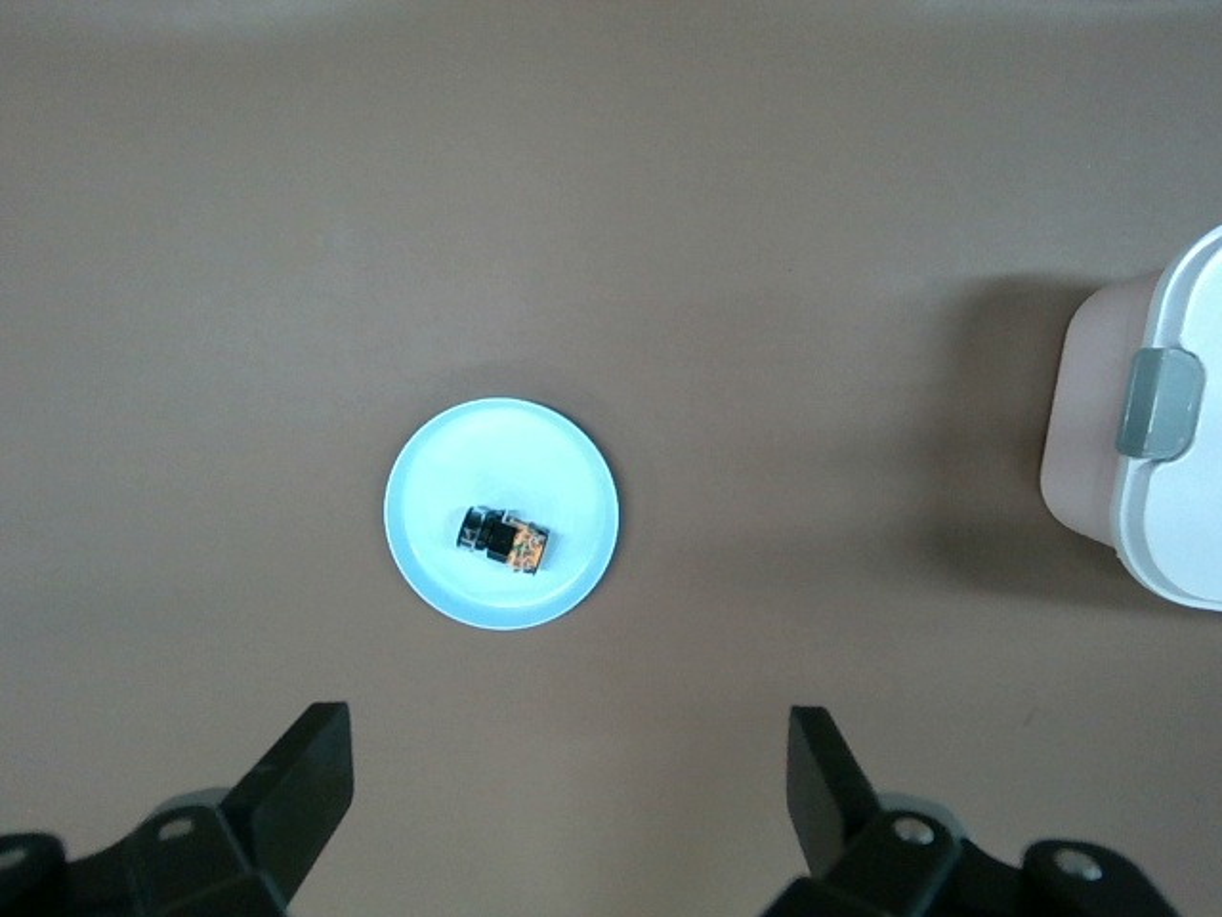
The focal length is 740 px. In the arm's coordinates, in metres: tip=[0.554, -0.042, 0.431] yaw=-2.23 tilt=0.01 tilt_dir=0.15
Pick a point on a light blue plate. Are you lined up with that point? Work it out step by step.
Light blue plate: pixel (503, 453)
Spot straight below the gripper: (610, 504)
Offset right in the picture: about -0.086 m
Offset up in the picture: about 0.041 m
Picture right, in the arm's axes = (cos(yaw), sin(yaw)) = (cos(-2.23), sin(-2.23)) = (-0.612, -0.790)
Picture up, in the arm's axes = (-sin(yaw), cos(yaw)) = (0.790, -0.612)
Move = offset right * picture right + offset up * picture up = -0.086 * (-0.612, -0.790) + 0.041 * (0.790, -0.612) = (0.085, 0.043) m
Goal = tip + move = (0.554, -0.042) + (0.085, 0.043) = (0.639, 0.001) m
Distance to move = sqrt(0.085^2 + 0.043^2) = 0.095 m
Lined up (within 0.02 m)? 0.095 >= 0.02, so no
